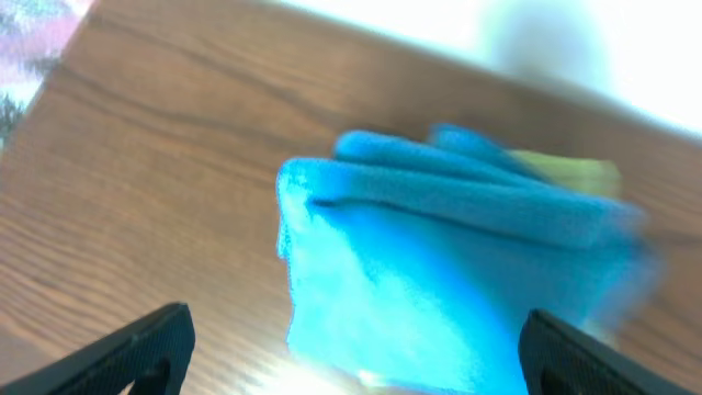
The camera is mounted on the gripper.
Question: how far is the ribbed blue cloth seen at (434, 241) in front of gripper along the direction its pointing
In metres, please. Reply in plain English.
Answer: The gripper's remaining advance to be level with the ribbed blue cloth seen at (434, 241) is 0.079 m.

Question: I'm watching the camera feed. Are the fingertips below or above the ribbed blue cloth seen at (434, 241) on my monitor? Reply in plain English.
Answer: In the image, the fingertips are below the ribbed blue cloth seen at (434, 241).

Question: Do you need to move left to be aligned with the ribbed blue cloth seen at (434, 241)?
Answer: Nope.

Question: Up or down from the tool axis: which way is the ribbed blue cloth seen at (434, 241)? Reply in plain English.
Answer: In the gripper's own frame, the vertical direction toward the ribbed blue cloth seen at (434, 241) is down.

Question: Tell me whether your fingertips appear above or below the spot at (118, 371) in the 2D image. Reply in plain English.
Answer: In the 2D image, the fingertips are above the spot at (118, 371).

